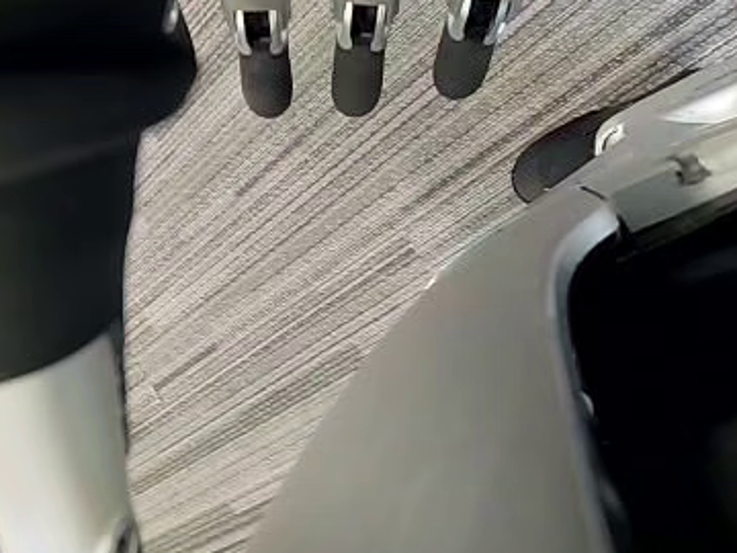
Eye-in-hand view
Input: Distance, the spot at pixel <576, 62> to the spot at pixel <146, 123> in centimeters? Number only.
Output: 53.5
Input: Distance, the spot at pixel <25, 326> to the spot at pixel <344, 181> in centimeters? Number only.
Output: 57.6
Input: Distance, the spot at pixel <383, 5> to the spot at pixel <404, 474> in centimeters? Number only.
Output: 11.5
